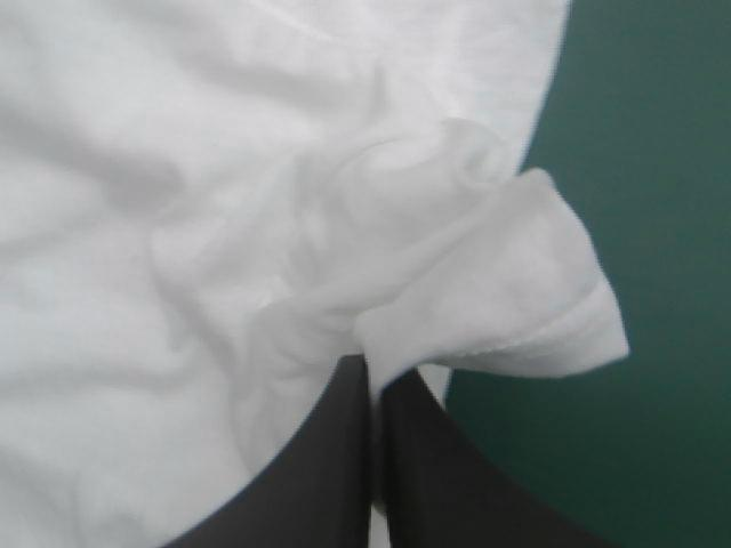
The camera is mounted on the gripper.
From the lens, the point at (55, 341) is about 204 millimetres away.
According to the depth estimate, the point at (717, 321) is 172 millimetres from the camera.
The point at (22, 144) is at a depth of 194 millimetres.
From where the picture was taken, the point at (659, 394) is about 178 millimetres away.
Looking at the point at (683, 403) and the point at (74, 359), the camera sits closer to the point at (683, 403).
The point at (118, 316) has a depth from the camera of 202 millimetres.
